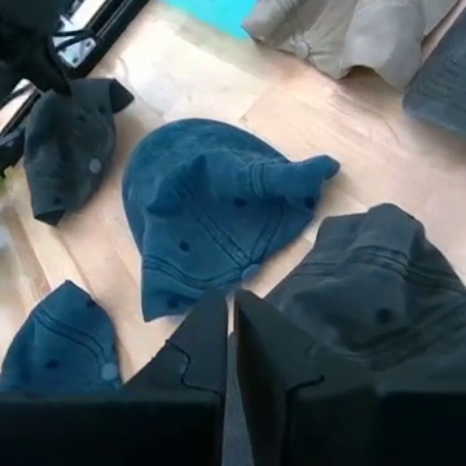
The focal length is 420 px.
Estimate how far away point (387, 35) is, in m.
0.308
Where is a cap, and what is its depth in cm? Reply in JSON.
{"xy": [352, 34], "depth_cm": 32.6}
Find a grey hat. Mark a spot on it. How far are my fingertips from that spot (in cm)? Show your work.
Where the fingertips would meet: at (220, 306), depth: about 10.9 cm
Grey hat: at (70, 124), depth: about 50.3 cm
Ahead = object depth - fingertip depth = 50.3 - 10.9 = 39.4 cm
Right of the fingertips: about -14.2 cm
Down from the fingertips: about -15.1 cm
Straight-line distance = sqrt(ahead^2 + right^2 + down^2) = sqrt(39.4^2 + (-14.2)^2 + (-15.1)^2) = 44.5 cm
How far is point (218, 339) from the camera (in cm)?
7.5
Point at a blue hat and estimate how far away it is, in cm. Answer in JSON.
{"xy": [220, 198], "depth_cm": 35.9}
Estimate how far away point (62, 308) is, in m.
0.398
